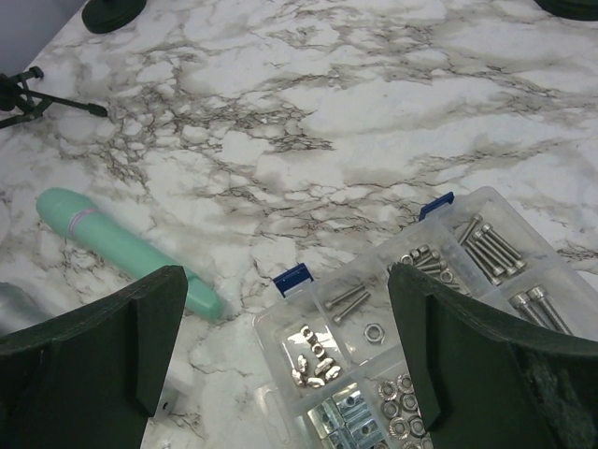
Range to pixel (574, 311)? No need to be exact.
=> approx. 234 mm
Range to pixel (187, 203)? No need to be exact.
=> approx. 373 mm
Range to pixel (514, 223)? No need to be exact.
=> approx. 274 mm
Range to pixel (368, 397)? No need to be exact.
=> approx. 247 mm
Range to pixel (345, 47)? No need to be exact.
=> approx. 426 mm
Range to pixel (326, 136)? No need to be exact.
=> approx. 370 mm
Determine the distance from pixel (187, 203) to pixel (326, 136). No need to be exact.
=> approx. 157 mm
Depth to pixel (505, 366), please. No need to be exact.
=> approx. 66 mm
